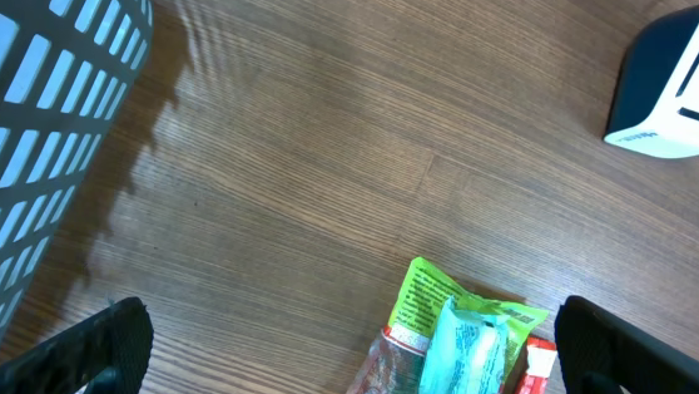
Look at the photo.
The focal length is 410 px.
(1) In this photo, which edge of the green packet at pixel (427, 286) faces toward the white barcode scanner: left or right?
Solution: right
(2) If the picture were reflected across its vertical centre line, is the green packet at pixel (427, 286) then to the left or right of the white barcode scanner?
Solution: right
